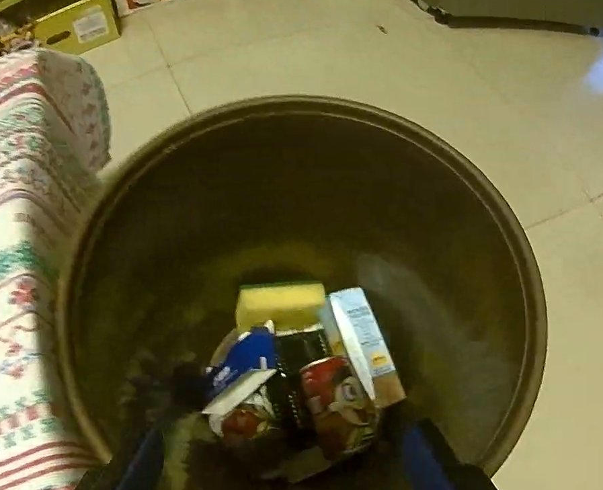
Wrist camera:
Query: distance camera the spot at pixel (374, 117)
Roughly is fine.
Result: Its depth is about 25 centimeters.
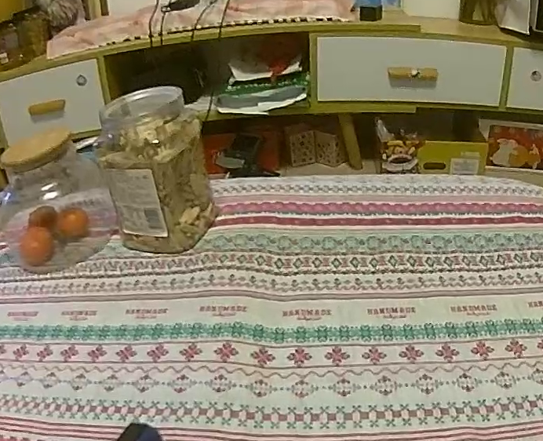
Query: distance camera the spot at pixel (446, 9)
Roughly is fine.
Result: Its depth is about 123 centimeters.
